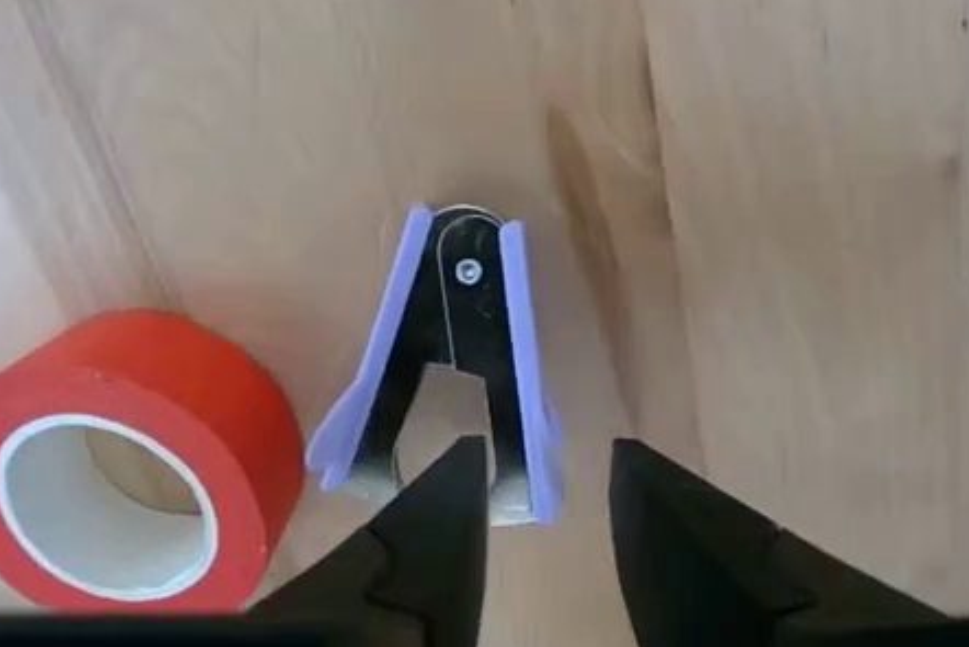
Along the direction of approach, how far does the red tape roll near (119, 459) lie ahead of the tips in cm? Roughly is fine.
4 centimeters
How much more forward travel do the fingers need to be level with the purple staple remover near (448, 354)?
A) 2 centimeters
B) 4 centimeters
A) 2 centimeters
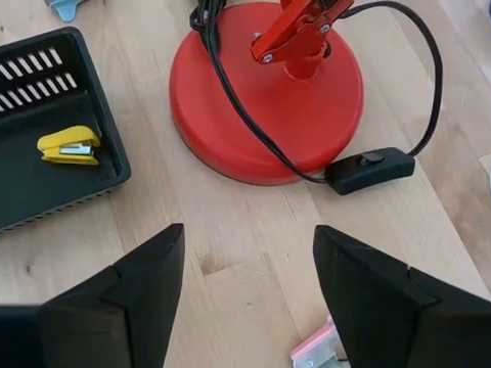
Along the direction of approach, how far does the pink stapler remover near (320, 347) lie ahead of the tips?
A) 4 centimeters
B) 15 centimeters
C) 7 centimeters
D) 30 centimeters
C) 7 centimeters
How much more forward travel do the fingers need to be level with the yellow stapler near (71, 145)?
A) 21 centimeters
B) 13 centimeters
B) 13 centimeters
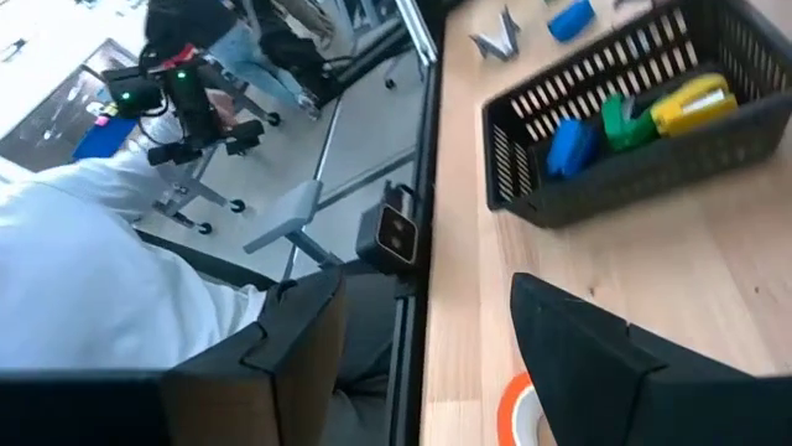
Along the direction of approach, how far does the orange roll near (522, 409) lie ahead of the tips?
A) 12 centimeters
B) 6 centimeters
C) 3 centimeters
B) 6 centimeters
